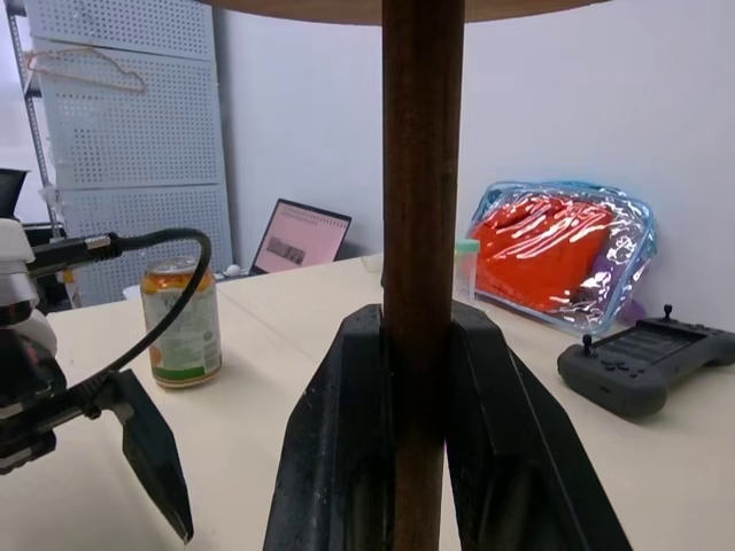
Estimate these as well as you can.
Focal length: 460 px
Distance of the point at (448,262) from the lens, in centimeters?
7.9 centimeters
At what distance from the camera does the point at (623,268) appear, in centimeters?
57.1 centimeters
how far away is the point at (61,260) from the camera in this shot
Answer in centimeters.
21.6 centimeters
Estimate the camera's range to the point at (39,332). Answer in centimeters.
21.0 centimeters
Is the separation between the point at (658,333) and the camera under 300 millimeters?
No
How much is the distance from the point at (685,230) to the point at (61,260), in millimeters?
630 millimeters
